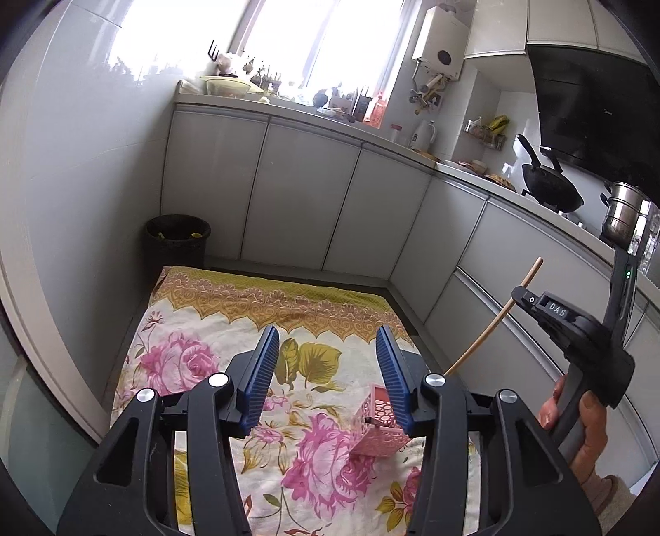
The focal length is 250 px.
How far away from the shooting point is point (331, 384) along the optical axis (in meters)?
0.426

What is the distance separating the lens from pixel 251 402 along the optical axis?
0.077m

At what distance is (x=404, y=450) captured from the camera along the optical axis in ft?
1.087

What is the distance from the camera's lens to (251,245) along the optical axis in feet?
3.607

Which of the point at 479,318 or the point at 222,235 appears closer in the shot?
the point at 479,318

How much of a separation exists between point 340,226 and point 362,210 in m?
0.130

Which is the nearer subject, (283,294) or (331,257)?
(283,294)

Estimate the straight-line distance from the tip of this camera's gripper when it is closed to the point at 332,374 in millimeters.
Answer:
356

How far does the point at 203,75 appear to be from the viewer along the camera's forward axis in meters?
0.860

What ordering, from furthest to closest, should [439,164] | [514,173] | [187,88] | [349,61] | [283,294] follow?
[349,61] → [514,173] → [439,164] → [187,88] → [283,294]

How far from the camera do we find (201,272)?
0.571 metres

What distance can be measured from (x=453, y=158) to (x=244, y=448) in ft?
5.499

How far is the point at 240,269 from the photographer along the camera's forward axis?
112.7cm

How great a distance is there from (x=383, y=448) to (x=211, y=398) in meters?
0.332

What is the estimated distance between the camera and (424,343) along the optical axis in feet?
3.674

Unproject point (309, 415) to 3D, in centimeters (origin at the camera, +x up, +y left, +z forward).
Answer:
(-23.2, 3.3, 35.8)

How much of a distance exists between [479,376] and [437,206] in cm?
76.8

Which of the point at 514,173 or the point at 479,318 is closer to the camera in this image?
the point at 479,318

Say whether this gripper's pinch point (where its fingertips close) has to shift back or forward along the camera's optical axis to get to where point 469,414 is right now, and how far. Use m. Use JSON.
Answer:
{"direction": "back", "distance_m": 0.065}

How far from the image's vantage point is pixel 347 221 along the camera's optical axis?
3.811ft

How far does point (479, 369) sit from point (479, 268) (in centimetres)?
37.9

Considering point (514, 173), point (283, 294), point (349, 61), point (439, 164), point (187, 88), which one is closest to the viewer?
point (283, 294)

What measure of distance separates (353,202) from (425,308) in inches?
23.04

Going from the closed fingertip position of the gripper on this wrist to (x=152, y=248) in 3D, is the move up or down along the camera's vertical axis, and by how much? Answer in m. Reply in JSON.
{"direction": "up", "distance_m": 0.104}

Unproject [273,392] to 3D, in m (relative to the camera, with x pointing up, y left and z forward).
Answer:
(-0.201, 0.093, 0.375)

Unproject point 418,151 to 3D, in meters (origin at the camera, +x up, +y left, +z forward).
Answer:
(0.742, -0.555, 1.403)

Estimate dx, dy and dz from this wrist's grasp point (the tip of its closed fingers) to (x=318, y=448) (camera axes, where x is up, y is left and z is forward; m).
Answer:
(-0.229, 0.017, 0.178)
